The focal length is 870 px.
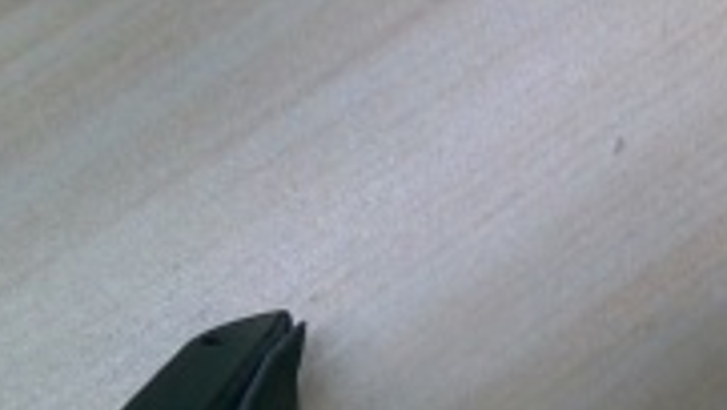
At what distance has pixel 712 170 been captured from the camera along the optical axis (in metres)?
0.12

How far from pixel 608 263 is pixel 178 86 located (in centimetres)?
6.0

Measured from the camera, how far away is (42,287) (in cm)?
11.4

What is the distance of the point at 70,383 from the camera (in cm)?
11.1

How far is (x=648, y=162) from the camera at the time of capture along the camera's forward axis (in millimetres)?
115

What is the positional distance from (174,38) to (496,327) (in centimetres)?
5.6

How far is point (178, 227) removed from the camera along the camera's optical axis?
0.378 ft

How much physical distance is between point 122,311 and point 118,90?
0.094ft

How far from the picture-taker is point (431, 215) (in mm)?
115

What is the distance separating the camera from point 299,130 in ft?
0.39

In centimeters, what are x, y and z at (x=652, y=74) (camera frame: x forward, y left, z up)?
(11.8, -4.0, 1.8)

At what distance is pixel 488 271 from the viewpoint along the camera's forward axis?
0.11 meters

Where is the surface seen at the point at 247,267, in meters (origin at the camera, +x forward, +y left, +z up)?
(0.114, 0.014, -0.008)

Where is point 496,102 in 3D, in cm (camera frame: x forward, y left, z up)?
(11.8, -1.8, 1.4)

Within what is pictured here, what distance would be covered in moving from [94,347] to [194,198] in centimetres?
2.2

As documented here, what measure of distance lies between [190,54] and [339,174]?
0.03 metres

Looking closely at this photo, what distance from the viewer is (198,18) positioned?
12.2 centimetres

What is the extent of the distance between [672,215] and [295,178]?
0.05m
